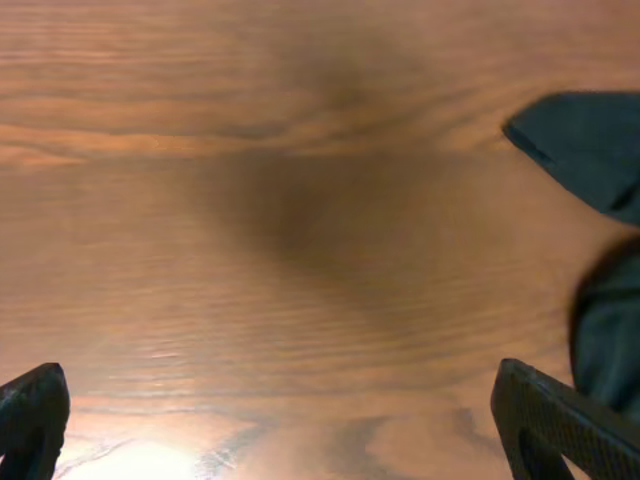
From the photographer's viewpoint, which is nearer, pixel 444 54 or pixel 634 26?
pixel 444 54

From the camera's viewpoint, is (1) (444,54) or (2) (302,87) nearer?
(2) (302,87)

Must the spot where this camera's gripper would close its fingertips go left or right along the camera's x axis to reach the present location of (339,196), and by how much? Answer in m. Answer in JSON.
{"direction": "right", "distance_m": 0.023}

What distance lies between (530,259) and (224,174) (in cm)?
22.6

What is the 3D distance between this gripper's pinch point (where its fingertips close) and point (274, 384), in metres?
0.188

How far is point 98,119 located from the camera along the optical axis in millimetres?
289

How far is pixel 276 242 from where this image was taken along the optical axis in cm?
29.3

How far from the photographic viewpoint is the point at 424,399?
0.944 ft

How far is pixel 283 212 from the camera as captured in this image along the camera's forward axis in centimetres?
29.9

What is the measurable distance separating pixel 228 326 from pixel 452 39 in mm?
284

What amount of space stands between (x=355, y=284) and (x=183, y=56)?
0.684ft

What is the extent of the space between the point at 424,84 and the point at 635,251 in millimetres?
199

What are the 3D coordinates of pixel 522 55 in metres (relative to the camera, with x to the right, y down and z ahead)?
(0.162, -0.150, 0.365)

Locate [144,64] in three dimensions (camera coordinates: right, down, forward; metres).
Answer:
(-0.129, -0.129, 0.304)

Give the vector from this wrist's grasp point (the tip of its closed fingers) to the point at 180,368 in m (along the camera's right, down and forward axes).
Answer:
(-0.077, 0.046, 0.169)

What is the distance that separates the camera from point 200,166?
295 millimetres

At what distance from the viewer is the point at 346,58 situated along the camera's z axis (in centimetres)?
33.6

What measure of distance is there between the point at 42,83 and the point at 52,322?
0.555ft

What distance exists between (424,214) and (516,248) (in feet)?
0.232

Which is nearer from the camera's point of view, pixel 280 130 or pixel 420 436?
pixel 420 436

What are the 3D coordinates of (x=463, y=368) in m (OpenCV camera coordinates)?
(0.094, 0.085, 0.297)

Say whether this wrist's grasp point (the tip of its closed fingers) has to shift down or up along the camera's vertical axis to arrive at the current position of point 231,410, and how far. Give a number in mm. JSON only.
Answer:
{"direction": "down", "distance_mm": 71}

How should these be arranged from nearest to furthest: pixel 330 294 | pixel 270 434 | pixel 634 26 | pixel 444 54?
1. pixel 270 434
2. pixel 330 294
3. pixel 444 54
4. pixel 634 26

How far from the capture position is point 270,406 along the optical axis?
0.269m

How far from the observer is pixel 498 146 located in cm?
34.2

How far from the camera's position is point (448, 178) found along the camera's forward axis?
328mm

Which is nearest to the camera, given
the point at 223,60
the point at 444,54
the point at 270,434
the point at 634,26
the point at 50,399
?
the point at 50,399
